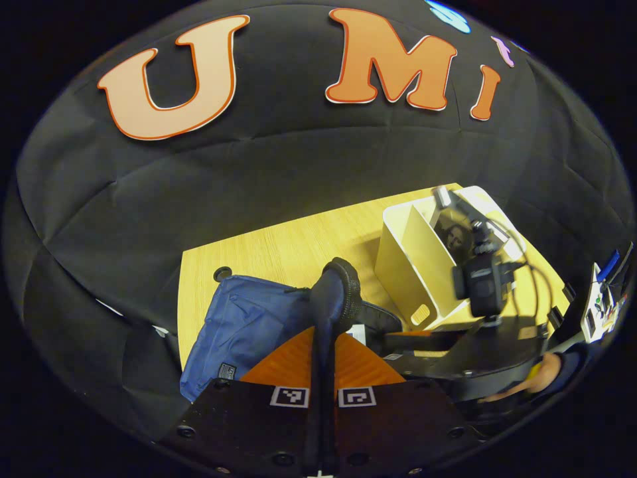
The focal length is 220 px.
- range delta the spot at pixel [363, 274] minus the blue schoolbag located at [239, 322]: 16.2 centimetres
- the wooden table located at [292, 248] z-depth: 58.3 centimetres
- the spot at pixel [229, 333] vs the spot at pixel [393, 385] farther: The spot at pixel [229, 333]
